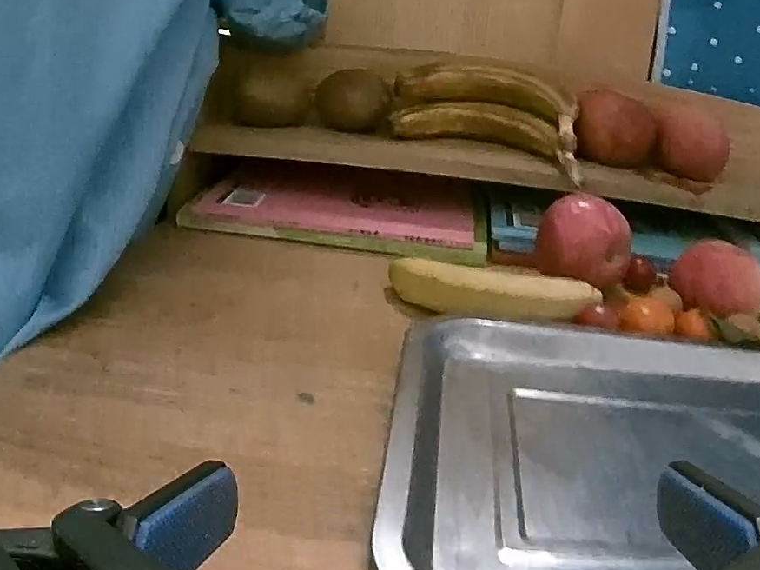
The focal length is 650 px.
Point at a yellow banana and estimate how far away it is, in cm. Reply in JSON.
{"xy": [456, 289], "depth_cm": 36.4}
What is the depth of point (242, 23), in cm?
45.7
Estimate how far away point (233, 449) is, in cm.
25.0
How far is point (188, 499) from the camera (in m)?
0.11
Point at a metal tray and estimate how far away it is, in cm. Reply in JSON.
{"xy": [528, 447], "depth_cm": 27.7}
